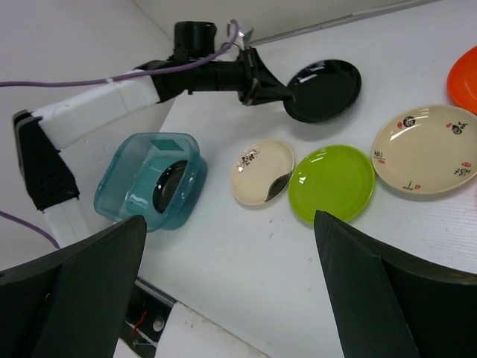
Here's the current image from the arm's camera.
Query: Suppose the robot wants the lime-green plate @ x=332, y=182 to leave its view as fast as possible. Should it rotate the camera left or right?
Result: left
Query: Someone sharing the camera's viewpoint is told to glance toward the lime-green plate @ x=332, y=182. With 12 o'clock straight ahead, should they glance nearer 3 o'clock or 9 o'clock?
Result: 3 o'clock
